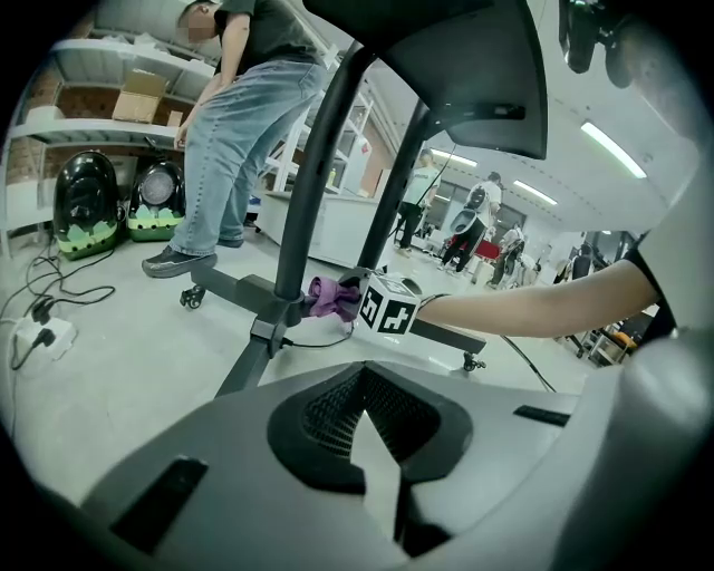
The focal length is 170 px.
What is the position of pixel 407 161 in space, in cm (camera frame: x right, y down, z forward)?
(11.0, -26.7, 32.3)

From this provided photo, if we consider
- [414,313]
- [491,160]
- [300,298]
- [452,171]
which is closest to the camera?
[414,313]

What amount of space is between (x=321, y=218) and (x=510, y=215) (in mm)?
5892

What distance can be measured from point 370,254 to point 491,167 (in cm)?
512.2

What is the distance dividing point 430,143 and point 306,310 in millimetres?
4965

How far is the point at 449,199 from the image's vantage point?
472.5 centimetres

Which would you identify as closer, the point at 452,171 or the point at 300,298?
the point at 300,298

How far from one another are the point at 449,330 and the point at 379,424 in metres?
0.435

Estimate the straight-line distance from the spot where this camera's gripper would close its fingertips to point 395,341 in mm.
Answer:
444

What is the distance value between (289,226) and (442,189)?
6007 mm

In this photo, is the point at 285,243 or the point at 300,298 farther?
the point at 300,298

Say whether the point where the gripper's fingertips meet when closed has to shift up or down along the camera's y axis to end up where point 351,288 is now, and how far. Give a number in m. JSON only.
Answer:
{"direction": "up", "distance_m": 0.035}

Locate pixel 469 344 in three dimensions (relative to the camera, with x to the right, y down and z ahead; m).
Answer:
(0.335, 0.195, 0.439)

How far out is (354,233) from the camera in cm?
82.3

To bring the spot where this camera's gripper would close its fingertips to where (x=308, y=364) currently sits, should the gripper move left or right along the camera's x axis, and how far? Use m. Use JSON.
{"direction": "left", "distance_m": 0.118}

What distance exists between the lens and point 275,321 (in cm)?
23.4

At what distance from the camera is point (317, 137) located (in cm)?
20.0

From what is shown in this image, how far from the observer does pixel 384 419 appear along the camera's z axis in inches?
3.22

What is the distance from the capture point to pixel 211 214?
1.488 feet

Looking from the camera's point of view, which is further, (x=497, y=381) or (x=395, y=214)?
(x=497, y=381)

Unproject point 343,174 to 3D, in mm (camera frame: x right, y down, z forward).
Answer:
(-209, -1439, 2069)

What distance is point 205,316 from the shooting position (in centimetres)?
33.6

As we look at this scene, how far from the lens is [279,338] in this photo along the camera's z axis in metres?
0.255

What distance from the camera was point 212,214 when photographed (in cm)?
45.9

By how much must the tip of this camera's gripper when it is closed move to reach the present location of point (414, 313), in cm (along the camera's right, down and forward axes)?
(7.4, -0.3, 12.8)

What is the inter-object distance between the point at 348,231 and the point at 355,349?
59.3 cm

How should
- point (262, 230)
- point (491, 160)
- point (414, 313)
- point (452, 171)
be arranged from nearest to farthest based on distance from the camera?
point (414, 313)
point (262, 230)
point (491, 160)
point (452, 171)
